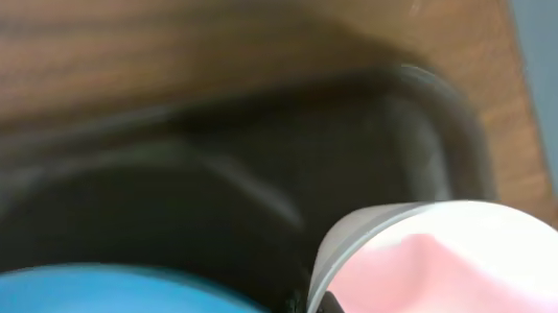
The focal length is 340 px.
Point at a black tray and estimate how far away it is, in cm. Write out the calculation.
Position in the image: (204, 189)
Endpoints: (208, 103), (240, 291)
Size in the image = sqrt((240 - 208)^2 + (291 - 103)^2) = 191 px
Physical size: about 9.0 cm
Distance from the camera = focal length * physical size / size in the image = 340 * 9.0 / 191 = 16.0 cm
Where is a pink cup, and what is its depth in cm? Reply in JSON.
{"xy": [469, 292], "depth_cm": 12.5}
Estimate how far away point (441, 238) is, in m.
0.131
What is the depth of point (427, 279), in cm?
13.4
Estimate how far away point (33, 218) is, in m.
0.153
